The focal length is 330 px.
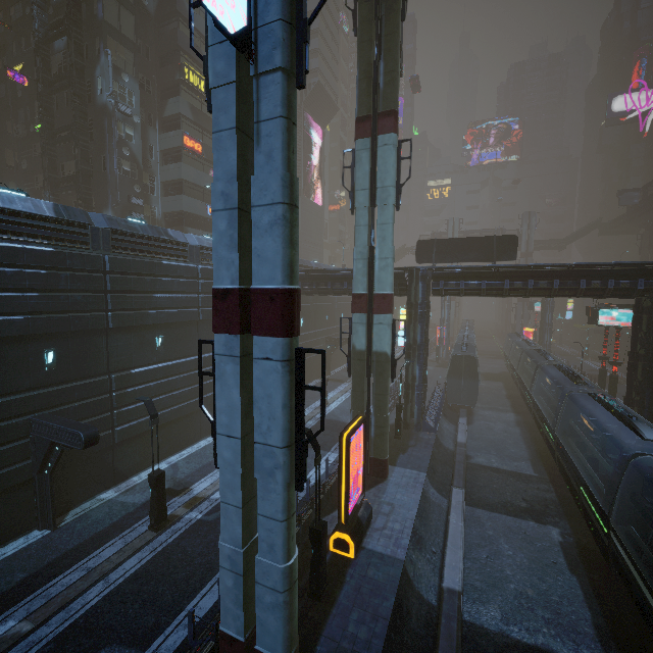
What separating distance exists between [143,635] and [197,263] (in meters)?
18.4

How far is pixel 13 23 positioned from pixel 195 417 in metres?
40.6

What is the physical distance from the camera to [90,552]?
12719 millimetres

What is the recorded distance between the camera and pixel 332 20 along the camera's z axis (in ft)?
189

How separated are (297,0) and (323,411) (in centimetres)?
867

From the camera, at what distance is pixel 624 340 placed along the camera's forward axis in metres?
51.9

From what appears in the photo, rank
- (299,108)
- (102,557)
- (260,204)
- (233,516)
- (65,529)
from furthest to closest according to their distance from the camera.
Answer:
(299,108), (65,529), (102,557), (233,516), (260,204)

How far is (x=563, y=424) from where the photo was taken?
18.9 m

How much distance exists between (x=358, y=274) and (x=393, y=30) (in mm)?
11831

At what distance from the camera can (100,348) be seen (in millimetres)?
16141

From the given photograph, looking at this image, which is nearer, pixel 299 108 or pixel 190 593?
pixel 190 593

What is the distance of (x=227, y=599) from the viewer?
27.9 ft

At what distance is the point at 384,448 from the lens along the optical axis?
699 inches

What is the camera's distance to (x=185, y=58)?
31.5m

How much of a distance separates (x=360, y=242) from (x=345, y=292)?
881 centimetres

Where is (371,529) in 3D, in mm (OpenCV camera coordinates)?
(1971, 8791, 14172)

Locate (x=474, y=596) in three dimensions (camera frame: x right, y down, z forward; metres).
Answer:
(5.56, 10.11, 12.23)

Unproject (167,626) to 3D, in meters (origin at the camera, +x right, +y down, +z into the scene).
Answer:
(-4.81, 9.12, 9.91)

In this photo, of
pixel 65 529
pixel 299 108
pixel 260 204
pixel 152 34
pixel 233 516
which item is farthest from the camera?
pixel 299 108

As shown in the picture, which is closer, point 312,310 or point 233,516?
point 233,516

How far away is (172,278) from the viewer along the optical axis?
19.9m

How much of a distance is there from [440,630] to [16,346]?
18508 millimetres

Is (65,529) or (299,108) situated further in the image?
(299,108)
